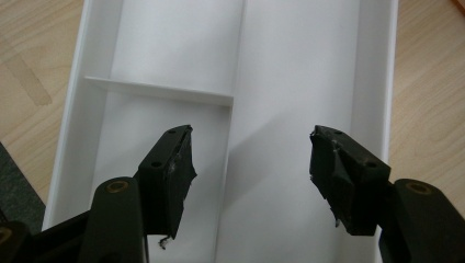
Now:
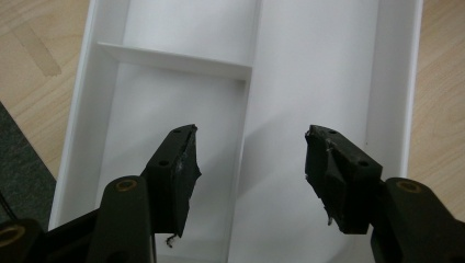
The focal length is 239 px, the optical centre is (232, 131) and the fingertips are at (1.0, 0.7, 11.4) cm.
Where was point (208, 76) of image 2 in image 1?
[194, 103]
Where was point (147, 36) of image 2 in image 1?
[134, 68]
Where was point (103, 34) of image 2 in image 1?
[90, 69]
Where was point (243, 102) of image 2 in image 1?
[228, 124]
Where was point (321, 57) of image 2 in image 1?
[304, 78]
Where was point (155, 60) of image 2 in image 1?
[141, 92]
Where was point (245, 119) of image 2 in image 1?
[229, 136]
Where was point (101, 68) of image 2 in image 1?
[89, 100]
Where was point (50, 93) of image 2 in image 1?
[42, 122]
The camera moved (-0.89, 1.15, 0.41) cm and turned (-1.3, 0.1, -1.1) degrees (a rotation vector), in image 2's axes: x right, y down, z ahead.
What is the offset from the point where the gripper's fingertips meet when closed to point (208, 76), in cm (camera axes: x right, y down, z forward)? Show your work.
In image 1: (194, 103)
Lens distortion: small
Corrected for the turn = (194, 103) rotated by (1.3, -0.1, 1.1) degrees = (194, 97)
Shift in y = 97 - 76 = 21 px
Pixels from centre = 97 - 131 = -34 px
Depth = (focal length * move down - pixels from centre * move ahead) / shift = (239 * 1.15 - (-34) * 0.41) / 21 = (274.85 - (-13.94)) / 21 = 288.79 / 21 = 13.8 cm
Right of the camera = (x - centre x) * depth / focal length = (208 - 232) * 13.8 / 239 = -1.4 cm
Down from the camera = (y - centre y) * depth / focal length = (76 - 131) * 13.8 / 239 = -3.2 cm
Offset = (right, down, depth) - fingertips = (-1.4, -3.2, 13.8) - (1.0, 0.7, 11.4) = (-2.4, -3.9, 2.4) cm
Between the fingers? no
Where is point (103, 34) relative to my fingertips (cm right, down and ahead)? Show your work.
In image 1: (90, 69)
Lens distortion: small
Corrected for the turn = (90, 69) rotated by (1.3, -0.1, 1.1) degrees = (90, 60)
Shift in y = 60 - 34 = 26 px
Pixels from centre = 60 - 131 = -71 px
Depth = (focal length * move down - pixels from centre * move ahead) / shift = (239 * 1.15 - (-71) * 0.41) / 26 = (274.85 - (-29.11)) / 26 = 303.96 / 26 = 11.7 cm
Right of the camera = (x - centre x) * depth / focal length = (103 - 232) * 11.7 / 239 = -6.3 cm
Down from the camera = (y - centre y) * depth / focal length = (34 - 131) * 11.7 / 239 = -4.7 cm
Offset = (right, down, depth) - fingertips = (-6.3, -4.7, 11.7) - (1.0, 0.7, 11.4) = (-7.3, -5.4, 0.3) cm
Between the fingers? no
